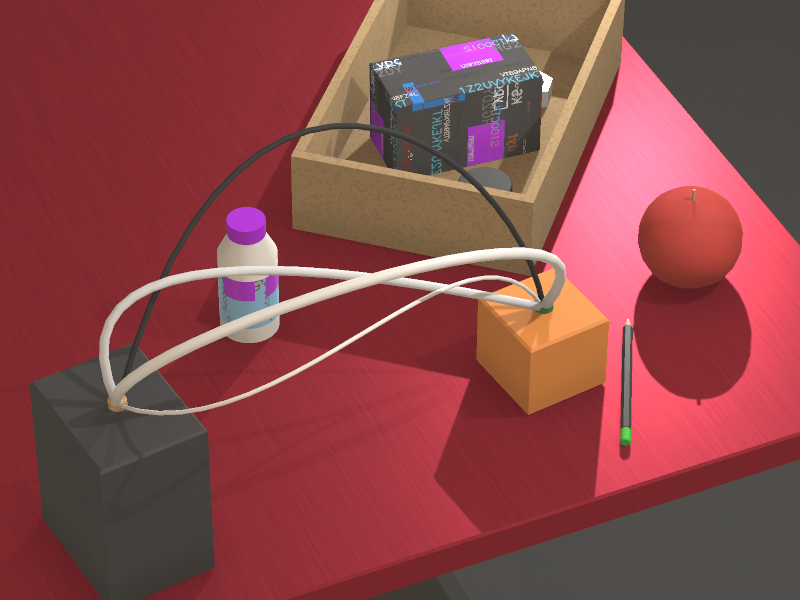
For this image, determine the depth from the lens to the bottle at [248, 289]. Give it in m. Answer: 2.41
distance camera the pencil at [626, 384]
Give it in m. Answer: 2.40
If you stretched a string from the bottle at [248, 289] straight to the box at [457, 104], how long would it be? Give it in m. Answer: 0.27
